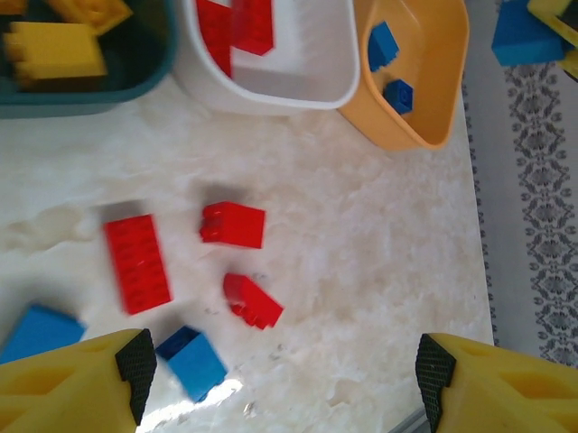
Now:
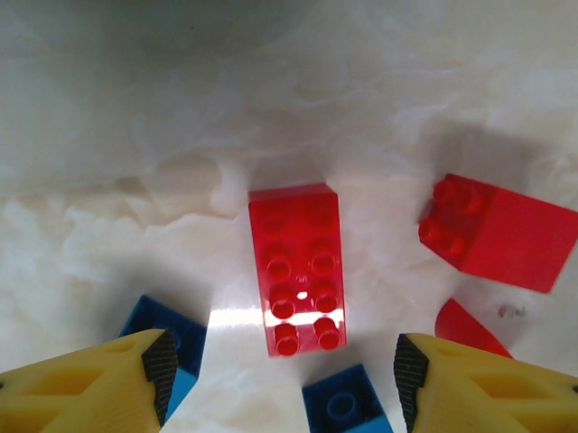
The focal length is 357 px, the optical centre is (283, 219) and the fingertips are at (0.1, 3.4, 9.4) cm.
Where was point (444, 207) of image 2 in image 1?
[207, 219]
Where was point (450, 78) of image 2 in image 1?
[197, 161]
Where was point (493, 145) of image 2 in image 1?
[225, 190]
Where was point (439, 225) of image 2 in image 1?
[207, 228]
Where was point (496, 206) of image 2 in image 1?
[226, 209]
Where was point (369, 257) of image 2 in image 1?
[176, 255]
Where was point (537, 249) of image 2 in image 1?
[250, 227]
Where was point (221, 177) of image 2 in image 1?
[82, 217]
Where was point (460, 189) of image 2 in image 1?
[211, 208]
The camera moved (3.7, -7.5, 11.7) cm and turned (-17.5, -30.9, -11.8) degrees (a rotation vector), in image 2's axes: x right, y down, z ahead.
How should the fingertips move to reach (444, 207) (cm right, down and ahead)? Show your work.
Same point in image 1: (207, 219)
Lens distortion: small
With the camera's turn undone = (207, 219) rotated by (17.5, 30.9, 11.8) degrees = (421, 107)
Disparity in y = 107 - 207 = -100 px
Pixels from centre = 107 - 219 = -112 px
Depth = (focal length × move down - pixels from centre × move ahead) / disparity = (357 × (-7.5) - (-112) × 11.7) / (-100) = (-2677.5 - (-1310.4)) / (-100) = -1367.1 / (-100) = 13.7 cm
Right of the camera = (x - centre x) × depth / focal length = (444 - 283) × 13.7 / 357 = 6.2 cm
Down from the camera = (y - centre y) × depth / focal length = (207 - 219) × 13.7 / 357 = -0.5 cm
Offset = (right, down, depth) - fingertips = (6.2, -0.5, 13.7) - (0.1, 3.4, 9.4) = (6.1, -3.9, 4.3) cm
Is that point where the fingertips would close? no
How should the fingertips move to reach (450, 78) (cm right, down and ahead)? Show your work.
Same point in image 1: (197, 161)
Lens distortion: small
With the camera's turn undone = (197, 161) rotated by (17.5, 30.9, 11.8) degrees = (425, 36)
Disparity in y = 36 - 78 = -42 px
Pixels from centre = 36 - 219 = -183 px
Depth = (focal length × move down - pixels from centre × move ahead) / disparity = (357 × (-7.5) - (-183) × 11.7) / (-42) = (-2677.5 - (-2141.1)) / (-42) = -536.4 / (-42) = 12.8 cm
Right of the camera = (x - centre x) × depth / focal length = (450 - 283) × 12.8 / 357 = 6.0 cm
Down from the camera = (y - centre y) × depth / focal length = (78 - 219) × 12.8 / 357 = -5.1 cm
Offset = (right, down, depth) - fingertips = (6.0, -5.1, 12.8) - (0.1, 3.4, 9.4) = (5.9, -8.5, 3.4) cm
Is that point where the fingertips would close? no
